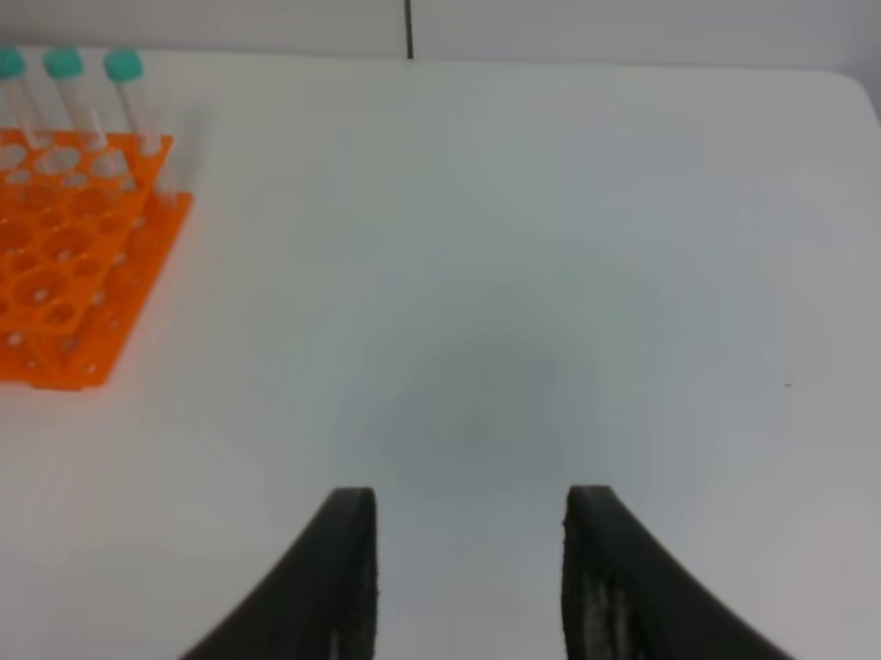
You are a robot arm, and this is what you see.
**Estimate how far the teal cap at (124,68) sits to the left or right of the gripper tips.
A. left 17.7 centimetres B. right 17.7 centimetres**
A

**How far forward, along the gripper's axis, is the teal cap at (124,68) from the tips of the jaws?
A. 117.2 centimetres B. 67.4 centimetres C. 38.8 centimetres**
C

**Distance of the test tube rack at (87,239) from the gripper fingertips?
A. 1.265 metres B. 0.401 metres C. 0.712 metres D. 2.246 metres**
B

